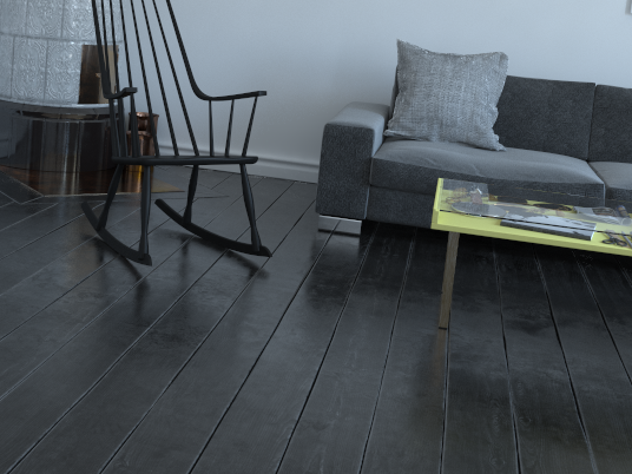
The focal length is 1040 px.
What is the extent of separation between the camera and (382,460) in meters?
2.44

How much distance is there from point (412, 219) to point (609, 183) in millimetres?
816

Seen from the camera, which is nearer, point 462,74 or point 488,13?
point 462,74

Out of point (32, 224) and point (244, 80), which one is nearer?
point (32, 224)

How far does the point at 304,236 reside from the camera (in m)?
4.47

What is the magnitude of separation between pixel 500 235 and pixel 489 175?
1200 millimetres

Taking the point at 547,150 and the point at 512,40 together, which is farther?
the point at 512,40

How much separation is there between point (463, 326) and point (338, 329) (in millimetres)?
448

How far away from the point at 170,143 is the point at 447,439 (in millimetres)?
3541

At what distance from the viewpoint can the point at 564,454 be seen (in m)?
2.60

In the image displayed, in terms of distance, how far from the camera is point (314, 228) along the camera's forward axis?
4.65m

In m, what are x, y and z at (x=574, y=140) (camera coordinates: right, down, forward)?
(1.22, -0.46, 5.07)

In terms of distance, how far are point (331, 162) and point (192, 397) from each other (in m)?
2.05

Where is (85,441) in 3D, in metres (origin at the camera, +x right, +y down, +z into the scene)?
(-0.51, 0.45, 2.33)

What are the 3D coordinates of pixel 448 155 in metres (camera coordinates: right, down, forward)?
(0.57, -0.36, 4.59)

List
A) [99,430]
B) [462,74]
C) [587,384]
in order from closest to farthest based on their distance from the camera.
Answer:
[99,430], [587,384], [462,74]

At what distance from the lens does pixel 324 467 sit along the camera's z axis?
2365 millimetres

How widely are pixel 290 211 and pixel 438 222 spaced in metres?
1.69

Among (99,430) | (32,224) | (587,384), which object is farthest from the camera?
(32,224)

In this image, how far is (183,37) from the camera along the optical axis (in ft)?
18.6

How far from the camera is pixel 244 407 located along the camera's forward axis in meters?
2.63

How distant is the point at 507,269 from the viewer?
4.31 meters

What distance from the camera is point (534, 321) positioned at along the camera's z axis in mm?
3657
